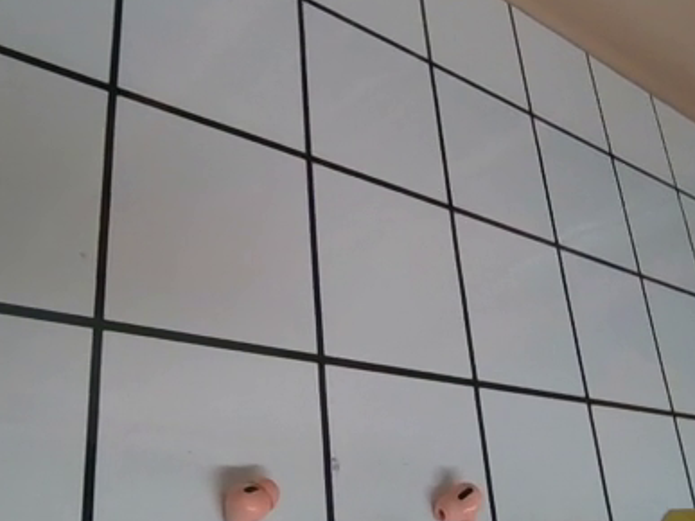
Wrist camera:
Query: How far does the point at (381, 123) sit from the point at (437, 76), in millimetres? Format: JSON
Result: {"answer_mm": 75}
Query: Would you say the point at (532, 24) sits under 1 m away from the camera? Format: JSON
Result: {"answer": true}
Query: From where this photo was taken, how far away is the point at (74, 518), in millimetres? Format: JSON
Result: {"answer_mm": 215}
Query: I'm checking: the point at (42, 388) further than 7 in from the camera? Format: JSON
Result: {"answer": true}
